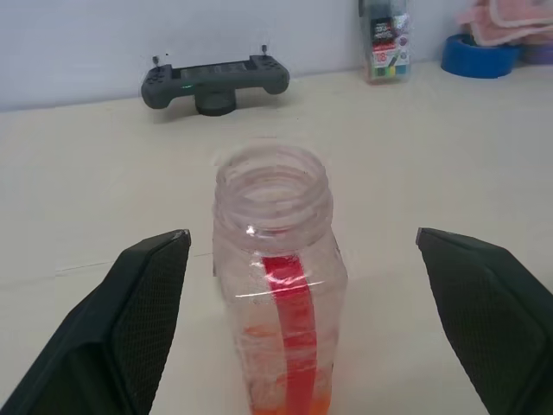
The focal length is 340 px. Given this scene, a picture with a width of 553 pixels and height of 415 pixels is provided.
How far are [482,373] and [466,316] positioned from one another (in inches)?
0.47

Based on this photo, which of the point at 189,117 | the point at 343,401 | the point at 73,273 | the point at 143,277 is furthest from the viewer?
the point at 189,117

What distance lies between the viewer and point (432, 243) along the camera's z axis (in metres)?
0.096

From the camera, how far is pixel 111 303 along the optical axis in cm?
6.2

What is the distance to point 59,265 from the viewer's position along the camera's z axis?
28.1 centimetres

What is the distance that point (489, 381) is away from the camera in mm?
71

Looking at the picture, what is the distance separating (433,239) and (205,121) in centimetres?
43.6

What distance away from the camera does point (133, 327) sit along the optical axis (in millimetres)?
64

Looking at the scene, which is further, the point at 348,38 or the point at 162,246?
the point at 348,38

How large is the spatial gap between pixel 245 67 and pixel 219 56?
87 millimetres

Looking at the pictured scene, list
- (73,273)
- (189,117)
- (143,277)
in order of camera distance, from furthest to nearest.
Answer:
1. (189,117)
2. (73,273)
3. (143,277)

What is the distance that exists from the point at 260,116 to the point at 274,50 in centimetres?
15.5

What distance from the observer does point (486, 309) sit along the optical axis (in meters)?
0.070

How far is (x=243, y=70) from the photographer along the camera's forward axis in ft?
1.578

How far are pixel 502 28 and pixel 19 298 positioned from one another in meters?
0.729

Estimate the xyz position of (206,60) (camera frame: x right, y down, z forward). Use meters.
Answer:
(-0.116, -0.244, 0.548)

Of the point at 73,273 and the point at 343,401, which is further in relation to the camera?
the point at 73,273

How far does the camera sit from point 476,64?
0.564 metres

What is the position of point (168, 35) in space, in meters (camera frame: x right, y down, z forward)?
(-0.168, -0.268, 0.516)

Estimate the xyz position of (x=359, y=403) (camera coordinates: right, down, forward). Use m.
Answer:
(0.043, 0.101, 0.177)

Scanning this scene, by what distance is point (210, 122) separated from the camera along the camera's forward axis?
480 mm

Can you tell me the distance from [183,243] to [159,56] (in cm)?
52.3

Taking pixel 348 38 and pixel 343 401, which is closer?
pixel 343 401
